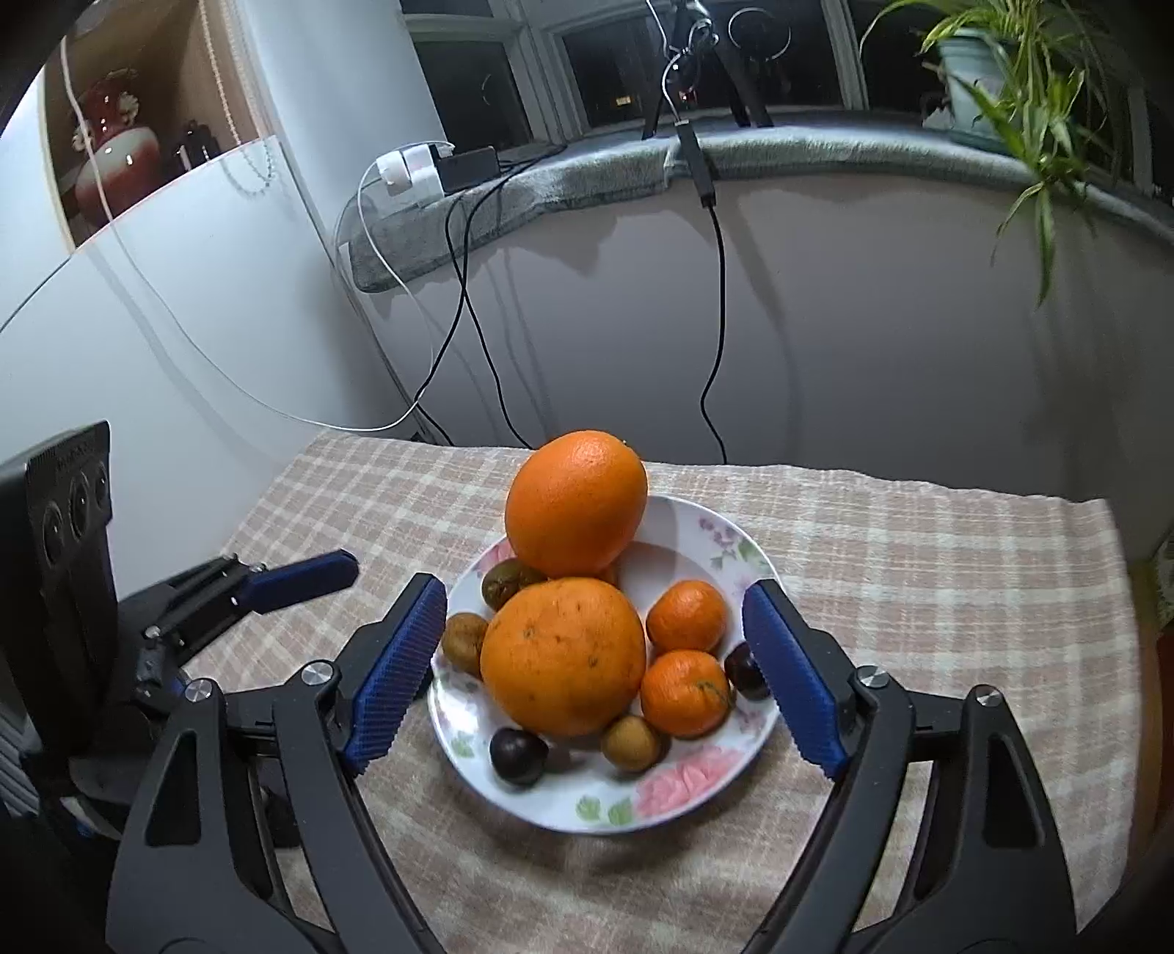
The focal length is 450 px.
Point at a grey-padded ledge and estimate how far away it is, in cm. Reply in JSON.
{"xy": [587, 175], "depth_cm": 31.2}
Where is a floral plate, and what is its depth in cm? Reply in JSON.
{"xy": [682, 792], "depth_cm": 13.6}
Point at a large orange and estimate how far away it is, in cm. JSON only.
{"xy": [577, 514], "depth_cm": 19.3}
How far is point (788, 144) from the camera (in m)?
0.238
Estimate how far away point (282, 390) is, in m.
0.465
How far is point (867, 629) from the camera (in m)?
0.185
